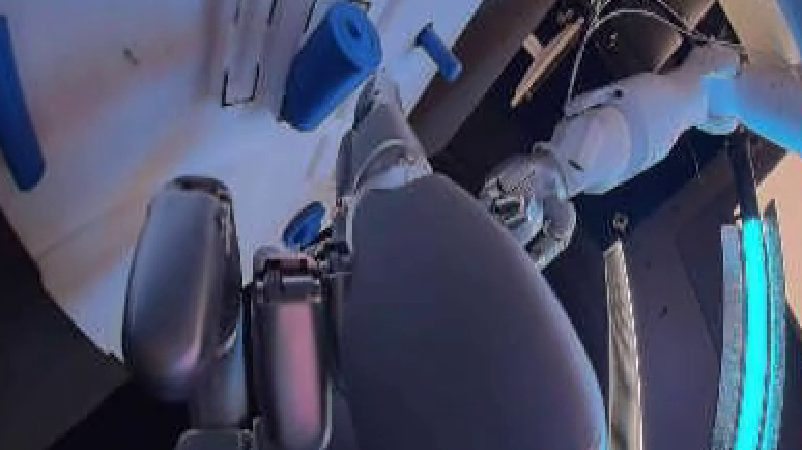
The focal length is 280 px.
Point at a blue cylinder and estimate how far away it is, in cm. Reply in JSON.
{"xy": [340, 52], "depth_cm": 11.7}
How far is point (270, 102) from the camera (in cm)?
13.9
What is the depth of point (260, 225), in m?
0.260
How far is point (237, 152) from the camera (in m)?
0.166
